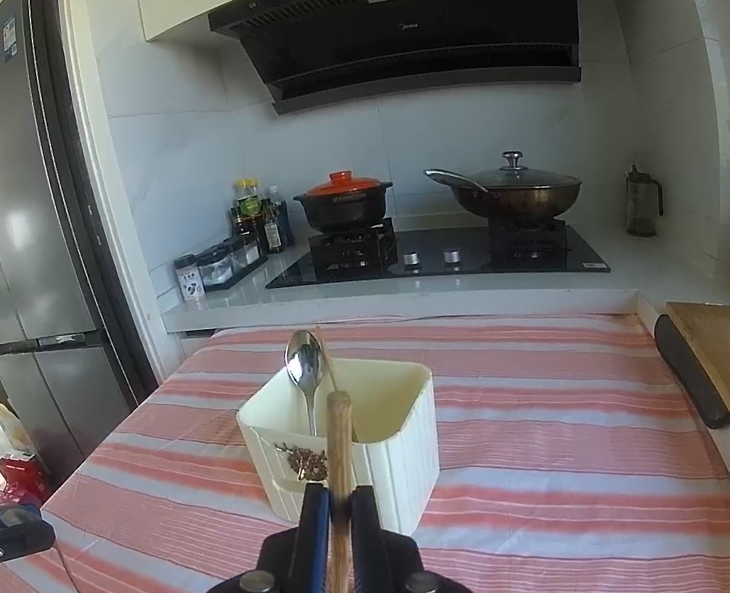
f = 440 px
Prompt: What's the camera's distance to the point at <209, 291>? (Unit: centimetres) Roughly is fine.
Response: 106 cm.

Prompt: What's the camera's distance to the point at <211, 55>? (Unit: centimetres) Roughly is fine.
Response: 122 cm.

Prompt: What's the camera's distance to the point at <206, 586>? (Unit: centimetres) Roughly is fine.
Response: 32 cm.

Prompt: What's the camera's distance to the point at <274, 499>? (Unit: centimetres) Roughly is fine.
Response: 39 cm.

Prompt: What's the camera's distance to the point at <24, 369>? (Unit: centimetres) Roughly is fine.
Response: 116 cm.

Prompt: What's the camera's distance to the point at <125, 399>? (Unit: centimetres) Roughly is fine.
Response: 104 cm.

